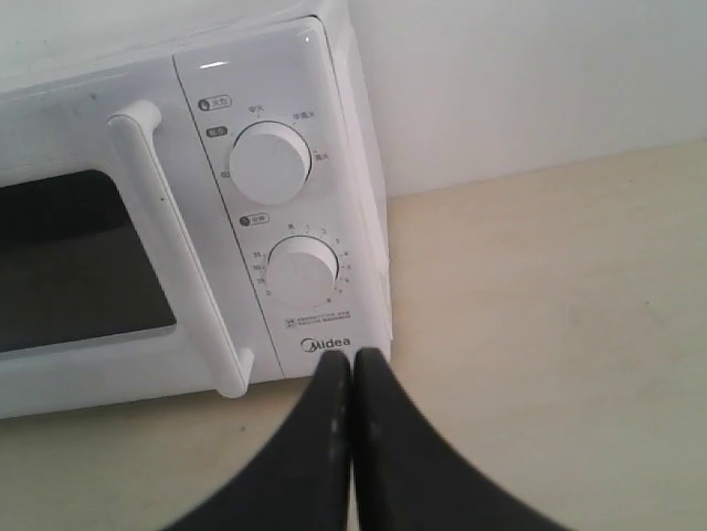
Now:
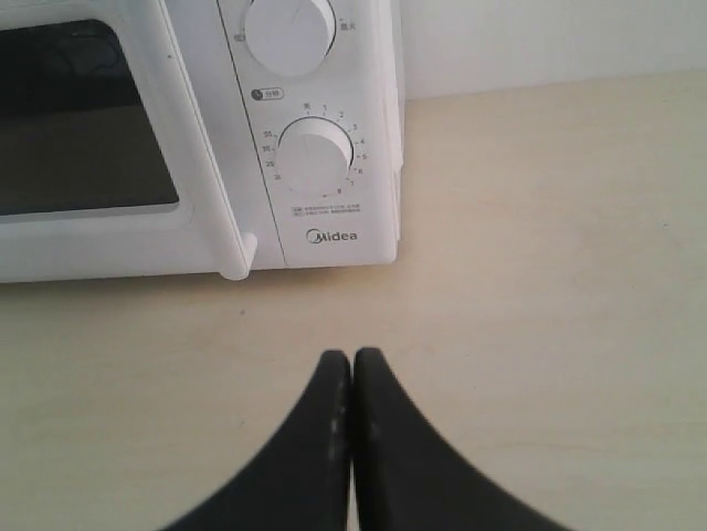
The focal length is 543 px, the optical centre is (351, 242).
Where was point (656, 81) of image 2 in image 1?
[621, 164]
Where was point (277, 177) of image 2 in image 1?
[269, 293]
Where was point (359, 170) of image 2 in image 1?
[345, 279]
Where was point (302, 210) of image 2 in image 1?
[294, 322]
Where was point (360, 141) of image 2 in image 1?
[344, 253]
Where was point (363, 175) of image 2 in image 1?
[350, 283]
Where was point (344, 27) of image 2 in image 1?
[318, 157]
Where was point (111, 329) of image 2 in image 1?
[112, 457]
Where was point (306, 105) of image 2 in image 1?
[290, 226]
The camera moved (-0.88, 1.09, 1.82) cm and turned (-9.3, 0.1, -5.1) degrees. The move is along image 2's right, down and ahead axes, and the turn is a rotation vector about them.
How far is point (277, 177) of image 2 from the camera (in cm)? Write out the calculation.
In image 1: (269, 293)
Lens distortion: small
Without the rotation = (269, 293) rotated by (9.3, -0.1, 5.1) degrees = (268, 197)
Parallax in y = 197 - 177 = 20 px
Pixels from centre = 197 - 242 = -45 px
Depth = (focal length · move down - pixels from centre · move ahead) / parallax = (543 · 1.09 - (-45) · 1.82) / 20 = (591.87 - (-81.9)) / 20 = 673.77 / 20 = 33.7 cm
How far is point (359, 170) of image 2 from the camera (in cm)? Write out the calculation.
In image 1: (345, 279)
Lens distortion: small
Without the rotation = (345, 279) rotated by (9.3, -0.1, 5.1) degrees = (345, 190)
Parallax in y = 190 - 170 = 20 px
Pixels from centre = 190 - 242 = -52 px
Depth = (focal length · move down - pixels from centre · move ahead) / parallax = (543 · 1.09 - (-52) · 1.82) / 20 = (591.87 - (-94.64)) / 20 = 686.51 / 20 = 34.3 cm
